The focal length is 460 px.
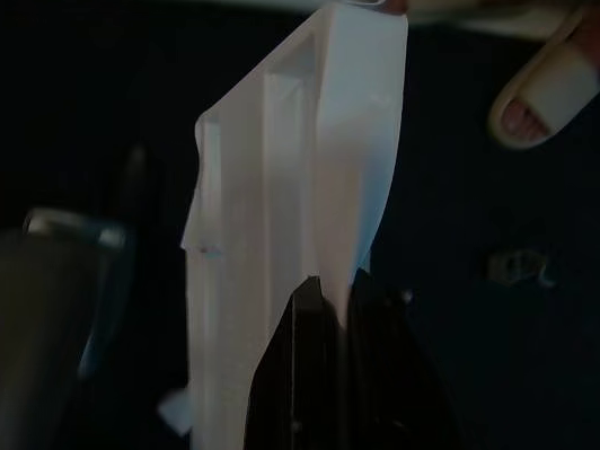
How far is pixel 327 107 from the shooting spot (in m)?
0.101

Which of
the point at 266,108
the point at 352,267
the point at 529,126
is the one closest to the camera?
the point at 352,267

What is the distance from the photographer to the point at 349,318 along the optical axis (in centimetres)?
8.2

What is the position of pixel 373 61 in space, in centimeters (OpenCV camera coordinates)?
(1.6, -3.7, 10.1)

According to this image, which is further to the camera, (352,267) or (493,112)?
(493,112)

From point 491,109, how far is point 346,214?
739 mm

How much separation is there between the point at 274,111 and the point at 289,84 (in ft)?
0.034

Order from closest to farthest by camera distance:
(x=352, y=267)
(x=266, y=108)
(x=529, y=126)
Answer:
1. (x=352, y=267)
2. (x=266, y=108)
3. (x=529, y=126)

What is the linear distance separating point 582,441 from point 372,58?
1.078m

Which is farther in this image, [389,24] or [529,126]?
[529,126]

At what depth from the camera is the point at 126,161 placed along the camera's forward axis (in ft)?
2.150

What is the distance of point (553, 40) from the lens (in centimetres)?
72.4

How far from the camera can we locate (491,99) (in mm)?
751

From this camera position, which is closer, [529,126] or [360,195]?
[360,195]

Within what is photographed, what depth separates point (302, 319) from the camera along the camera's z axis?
0.268 feet

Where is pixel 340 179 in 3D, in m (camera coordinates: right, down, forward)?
(0.008, -0.010, 0.098)

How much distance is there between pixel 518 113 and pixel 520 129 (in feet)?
0.082

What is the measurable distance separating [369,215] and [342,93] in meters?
0.029

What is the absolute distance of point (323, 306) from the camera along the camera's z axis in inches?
3.42

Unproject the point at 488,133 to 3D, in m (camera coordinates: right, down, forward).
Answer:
(0.312, -0.152, 0.757)

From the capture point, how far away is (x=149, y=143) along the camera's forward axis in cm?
66.7

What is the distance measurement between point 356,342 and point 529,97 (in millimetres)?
746

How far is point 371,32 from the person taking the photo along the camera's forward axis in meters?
0.101
